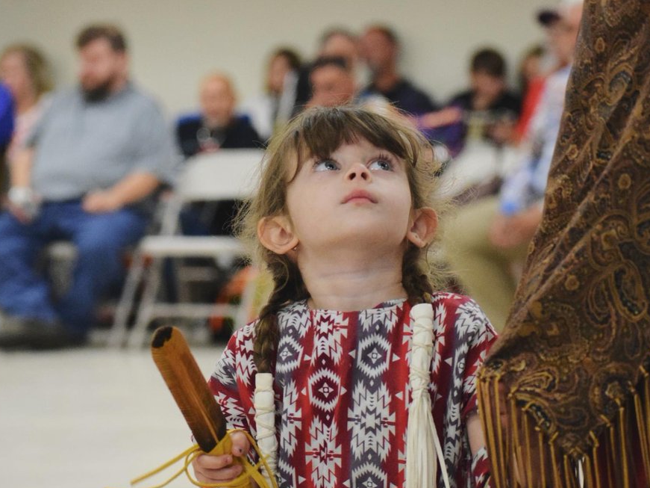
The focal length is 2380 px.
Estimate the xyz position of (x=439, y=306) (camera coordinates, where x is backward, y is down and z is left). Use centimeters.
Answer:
(-275, 7, -13)

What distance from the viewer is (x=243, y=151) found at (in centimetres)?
1152

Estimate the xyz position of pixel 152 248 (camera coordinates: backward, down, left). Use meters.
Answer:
(-10.25, 0.02, 0.74)

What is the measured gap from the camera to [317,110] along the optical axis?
301cm

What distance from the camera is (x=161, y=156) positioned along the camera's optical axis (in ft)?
35.2

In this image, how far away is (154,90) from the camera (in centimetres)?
1511

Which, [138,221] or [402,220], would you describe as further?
[138,221]

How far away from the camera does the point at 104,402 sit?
7.10 m

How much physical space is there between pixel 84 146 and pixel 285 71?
2655 mm

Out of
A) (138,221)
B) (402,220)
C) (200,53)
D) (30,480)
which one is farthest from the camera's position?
(200,53)

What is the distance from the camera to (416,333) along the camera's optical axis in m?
2.66

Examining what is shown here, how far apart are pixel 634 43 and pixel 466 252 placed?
488 centimetres

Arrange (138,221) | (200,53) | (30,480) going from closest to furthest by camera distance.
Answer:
(30,480) < (138,221) < (200,53)

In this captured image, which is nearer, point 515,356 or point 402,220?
point 515,356

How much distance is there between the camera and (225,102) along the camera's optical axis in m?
12.1

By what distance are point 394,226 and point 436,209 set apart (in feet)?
0.79

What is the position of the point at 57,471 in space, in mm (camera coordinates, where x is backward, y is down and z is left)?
(-5145, 492, 579)

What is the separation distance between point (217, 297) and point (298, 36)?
3.51 m

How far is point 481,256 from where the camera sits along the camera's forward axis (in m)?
7.25

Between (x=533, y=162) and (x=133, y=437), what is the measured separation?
1.54 m

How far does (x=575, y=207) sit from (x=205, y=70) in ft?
41.7

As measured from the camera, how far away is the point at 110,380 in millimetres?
8091
